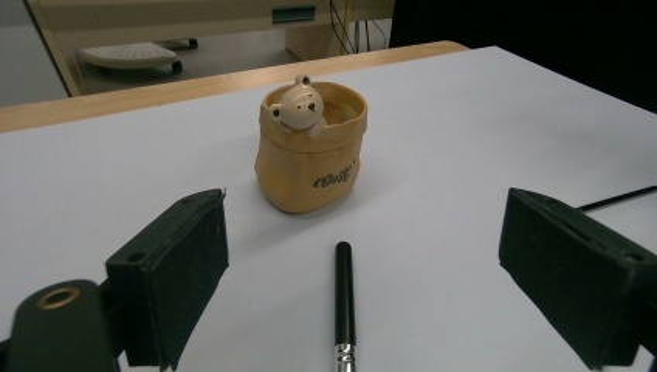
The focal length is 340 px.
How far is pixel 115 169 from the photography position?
0.938 feet

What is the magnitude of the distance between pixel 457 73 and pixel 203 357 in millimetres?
505

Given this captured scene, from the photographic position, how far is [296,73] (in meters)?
0.505

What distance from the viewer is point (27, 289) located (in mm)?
201

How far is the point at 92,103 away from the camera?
1.294 ft

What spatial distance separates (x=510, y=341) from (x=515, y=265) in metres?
0.147

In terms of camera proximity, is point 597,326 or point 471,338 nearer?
point 597,326

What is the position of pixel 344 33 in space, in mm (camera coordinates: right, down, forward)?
(78, -760, 1668)

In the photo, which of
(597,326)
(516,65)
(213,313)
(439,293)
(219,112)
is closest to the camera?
(597,326)

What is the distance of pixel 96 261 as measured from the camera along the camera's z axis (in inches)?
8.60

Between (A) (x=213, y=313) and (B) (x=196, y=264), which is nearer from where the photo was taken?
(B) (x=196, y=264)

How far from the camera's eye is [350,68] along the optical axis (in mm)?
538

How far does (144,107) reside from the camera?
0.394 metres

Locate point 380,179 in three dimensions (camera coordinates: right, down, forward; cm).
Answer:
(4.7, -0.7, 30.9)

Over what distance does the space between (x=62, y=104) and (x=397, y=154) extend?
38.4 centimetres

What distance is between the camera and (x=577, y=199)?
0.313 metres

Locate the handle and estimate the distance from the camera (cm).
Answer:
(344, 292), 20.8 cm

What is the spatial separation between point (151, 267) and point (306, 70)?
49.7 centimetres
